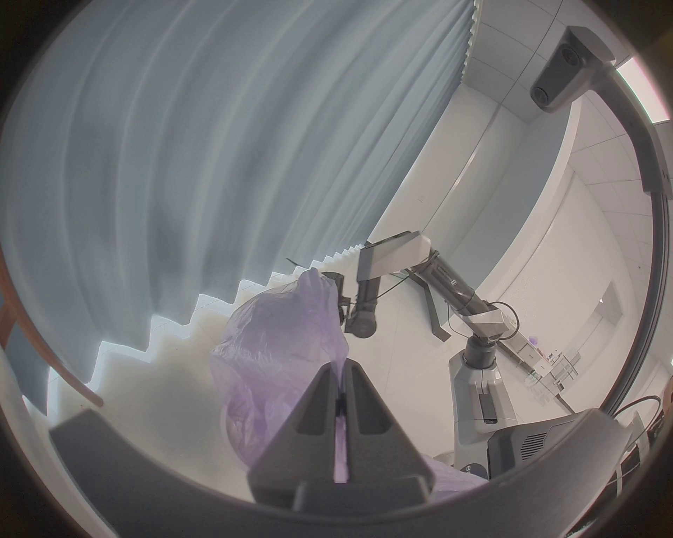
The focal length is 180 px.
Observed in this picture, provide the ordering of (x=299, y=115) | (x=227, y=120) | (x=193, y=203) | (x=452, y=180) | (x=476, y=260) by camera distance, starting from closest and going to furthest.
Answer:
(x=227, y=120)
(x=193, y=203)
(x=299, y=115)
(x=476, y=260)
(x=452, y=180)

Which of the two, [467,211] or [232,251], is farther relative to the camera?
[467,211]

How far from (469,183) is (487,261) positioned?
3.850 ft

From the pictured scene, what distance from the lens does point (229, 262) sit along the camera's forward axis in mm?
547

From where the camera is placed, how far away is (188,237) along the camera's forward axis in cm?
32.6

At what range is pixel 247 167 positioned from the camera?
1.330 feet

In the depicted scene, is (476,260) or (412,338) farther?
(476,260)

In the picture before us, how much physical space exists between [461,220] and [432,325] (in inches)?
54.20

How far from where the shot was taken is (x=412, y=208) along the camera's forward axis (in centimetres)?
203.9

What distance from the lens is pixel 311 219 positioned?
0.849 metres

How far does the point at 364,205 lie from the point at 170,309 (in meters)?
1.304

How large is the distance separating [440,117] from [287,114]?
7.612 ft

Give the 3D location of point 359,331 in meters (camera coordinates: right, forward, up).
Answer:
(0.046, 0.357, -0.126)

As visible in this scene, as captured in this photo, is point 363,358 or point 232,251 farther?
point 363,358

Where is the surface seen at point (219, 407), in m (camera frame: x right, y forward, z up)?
(-0.325, 0.373, -0.385)

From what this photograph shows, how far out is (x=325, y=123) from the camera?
1.683ft

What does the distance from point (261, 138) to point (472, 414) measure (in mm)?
807

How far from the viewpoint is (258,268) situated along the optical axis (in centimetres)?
75.3

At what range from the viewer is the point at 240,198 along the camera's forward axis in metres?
0.449

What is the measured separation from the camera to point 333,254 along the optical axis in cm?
151.0

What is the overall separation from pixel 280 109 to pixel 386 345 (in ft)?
3.614

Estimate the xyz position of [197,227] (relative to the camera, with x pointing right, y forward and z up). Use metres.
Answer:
(-0.301, 0.327, 0.093)

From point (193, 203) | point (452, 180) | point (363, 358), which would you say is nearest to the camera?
point (193, 203)
